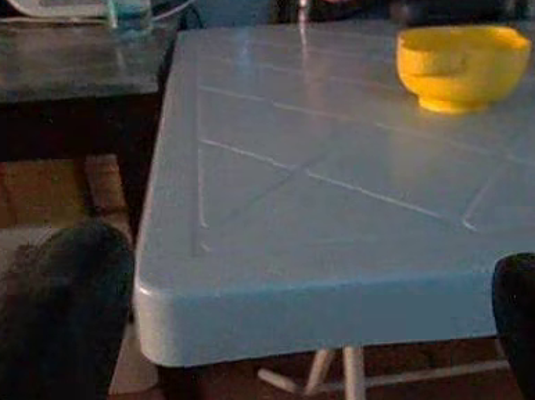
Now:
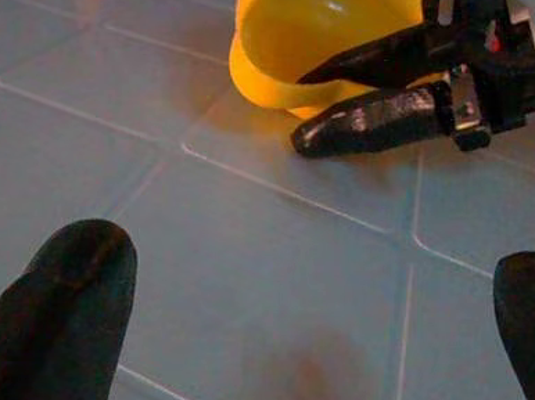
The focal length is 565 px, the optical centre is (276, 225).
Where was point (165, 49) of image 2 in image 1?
[365, 85]
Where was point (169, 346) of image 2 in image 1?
[361, 180]
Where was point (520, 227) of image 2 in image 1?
out of view
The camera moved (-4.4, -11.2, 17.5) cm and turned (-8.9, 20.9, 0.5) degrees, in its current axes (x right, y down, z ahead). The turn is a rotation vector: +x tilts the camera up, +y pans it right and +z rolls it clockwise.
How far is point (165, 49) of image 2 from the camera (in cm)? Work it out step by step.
Same point in image 1: (365, 85)
Lens distortion: small
Without the rotation = (365, 85) rotated by (8.9, -20.9, -0.5) degrees = (153, -15)
Shift in y = -15 − 49 = -64 px
Pixels from centre = -15 − 225 = -240 px
Depth = (focal length × move down − pixels from centre × move ahead) ÷ shift = (565 × (-11.2) − (-240) × 17.5) ÷ (-64) = (-6328 − (-4200)) ÷ (-64) = -2128 ÷ (-64) = 33.2 cm
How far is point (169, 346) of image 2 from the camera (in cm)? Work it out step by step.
Same point in image 1: (361, 180)
Lens distortion: small
Without the rotation = (361, 180) rotated by (8.9, -20.9, -0.5) degrees = (151, 88)
Shift in y = 88 − 346 = -258 px
Pixels from centre = 88 − 225 = -137 px
Depth = (focal length × move down − pixels from centre × move ahead) ÷ shift = (565 × (-11.2) − (-137) × 17.5) ÷ (-258) = (-6328 − (-2397.5)) ÷ (-258) = -3930.5 ÷ (-258) = 15.2 cm
